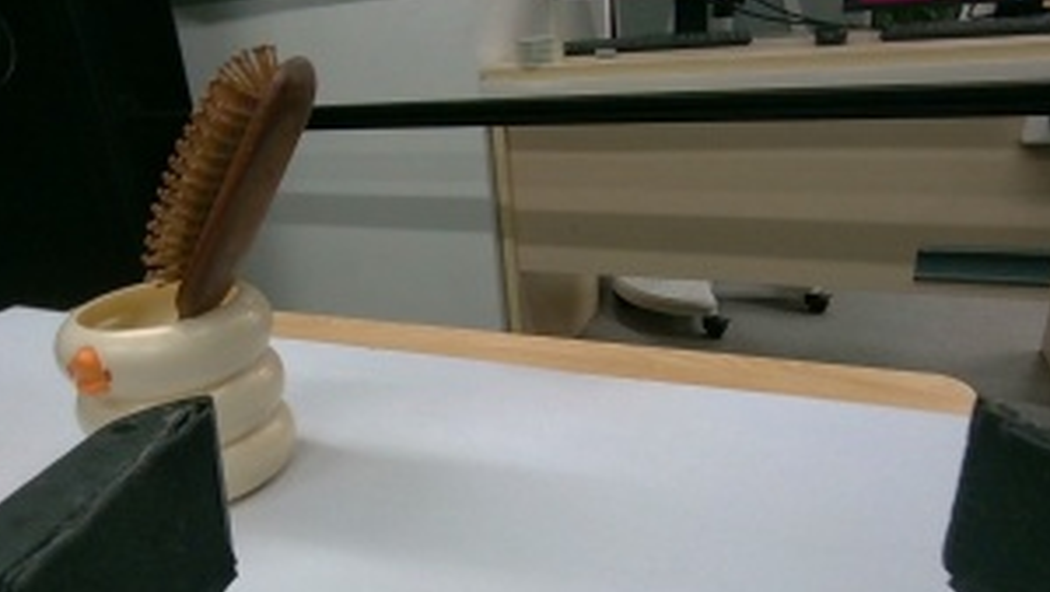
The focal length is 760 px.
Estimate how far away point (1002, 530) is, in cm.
8.4
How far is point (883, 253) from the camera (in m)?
1.36
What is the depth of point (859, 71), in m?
1.23
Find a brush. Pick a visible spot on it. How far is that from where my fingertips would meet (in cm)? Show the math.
Where the fingertips would meet: pixel (576, 418), depth ≈ 11.2 cm
Brush: pixel (243, 134), depth ≈ 32.1 cm
Ahead = object depth − fingertip depth = 32.1 − 11.2 = 20.9 cm
Right of the fingertips ≈ -12.4 cm
Down from the fingertips ≈ -10.8 cm
Straight-line distance = √(ahead² + right² + down²) = √(20.9² + (-12.4)² + (-10.8)²) = 26.6 cm
